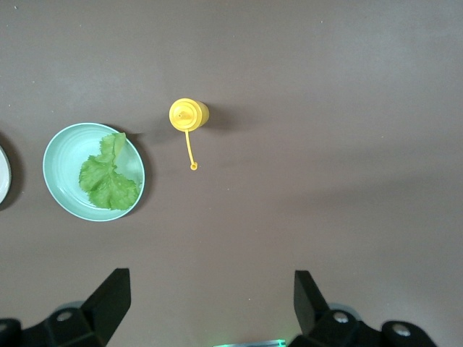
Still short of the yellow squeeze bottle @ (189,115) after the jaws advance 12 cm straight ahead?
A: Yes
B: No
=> A
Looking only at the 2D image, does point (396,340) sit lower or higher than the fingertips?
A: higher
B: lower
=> B
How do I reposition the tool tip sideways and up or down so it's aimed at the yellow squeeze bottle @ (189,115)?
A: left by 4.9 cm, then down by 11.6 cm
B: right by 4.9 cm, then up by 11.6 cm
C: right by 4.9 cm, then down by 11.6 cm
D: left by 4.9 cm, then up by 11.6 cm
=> D
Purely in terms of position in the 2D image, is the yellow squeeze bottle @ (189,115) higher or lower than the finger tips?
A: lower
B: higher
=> B
